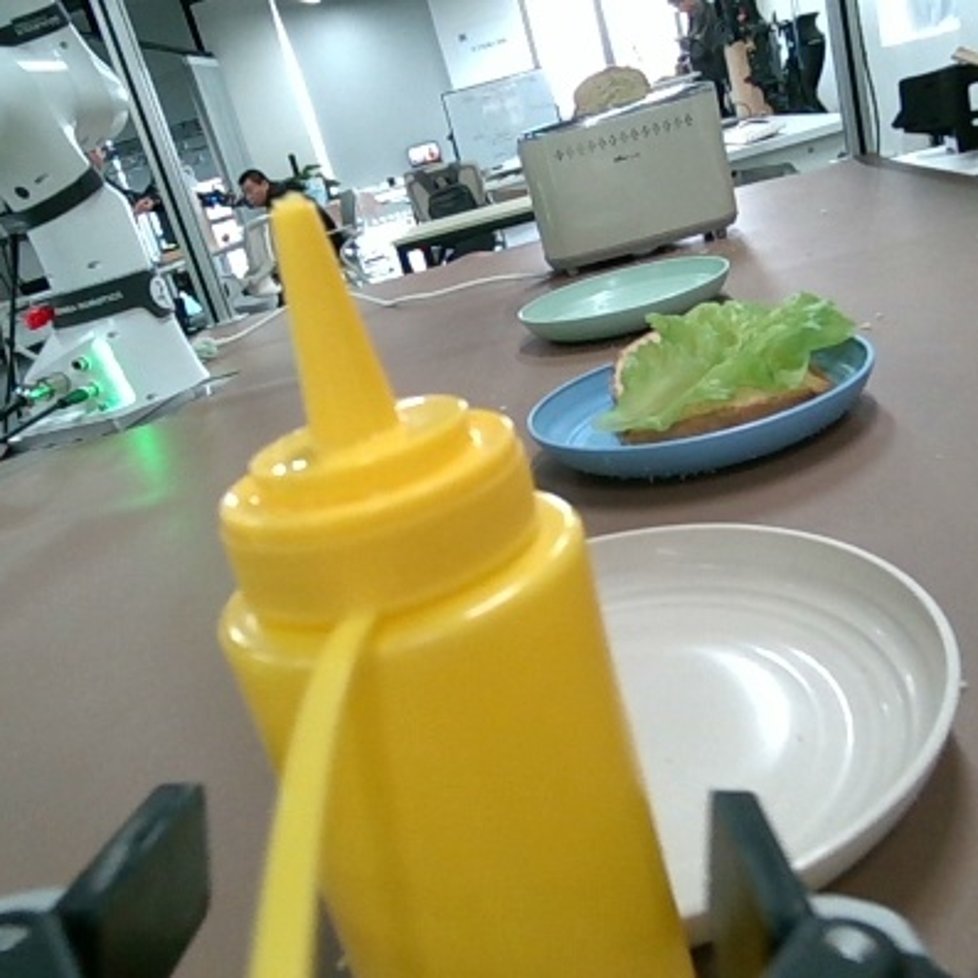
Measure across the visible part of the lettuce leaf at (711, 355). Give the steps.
Actual size ≈ 13.4 cm
Edges: (623, 383), (841, 314)
Apparent size = √((841 - 623)² + (383 - 314)²) = 229 px
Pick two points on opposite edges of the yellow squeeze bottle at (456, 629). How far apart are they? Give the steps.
Actual size ≈ 4.4 cm
Edges: (223, 644), (599, 620)
Apparent size = √((599 - 223)² + (644 - 620)²) = 377 px
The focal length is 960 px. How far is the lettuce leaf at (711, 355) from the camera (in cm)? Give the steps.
Depth = focal length · actual size / apparent size = 960 · 13.4 / 229 = 56.2 cm
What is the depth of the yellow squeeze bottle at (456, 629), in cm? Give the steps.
Depth = focal length · actual size / apparent size = 960 · 4.4 / 377 = 11.2 cm
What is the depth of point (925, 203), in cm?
105.3
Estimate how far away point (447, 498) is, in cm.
9.8
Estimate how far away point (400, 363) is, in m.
0.952
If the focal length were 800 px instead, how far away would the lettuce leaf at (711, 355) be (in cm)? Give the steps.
Depth = focal length · actual size / apparent size = 800 · 13.4 / 229 = 46.8 cm
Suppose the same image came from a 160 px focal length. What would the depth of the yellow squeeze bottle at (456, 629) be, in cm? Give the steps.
Depth = focal length · actual size / apparent size = 160 · 4.4 / 377 = 1.9 cm
